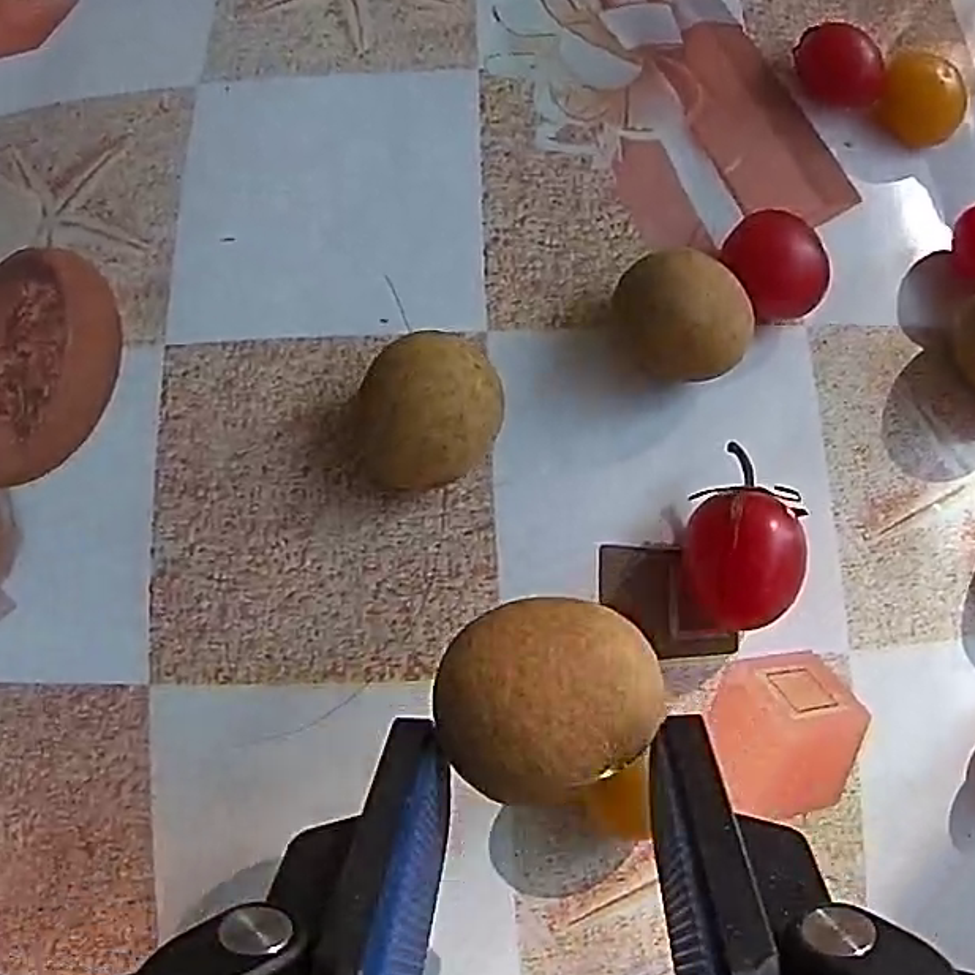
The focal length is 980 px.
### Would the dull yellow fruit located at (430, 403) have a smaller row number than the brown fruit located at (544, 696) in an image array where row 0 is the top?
Yes

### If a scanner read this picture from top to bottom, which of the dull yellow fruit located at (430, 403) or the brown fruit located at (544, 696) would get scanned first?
The dull yellow fruit

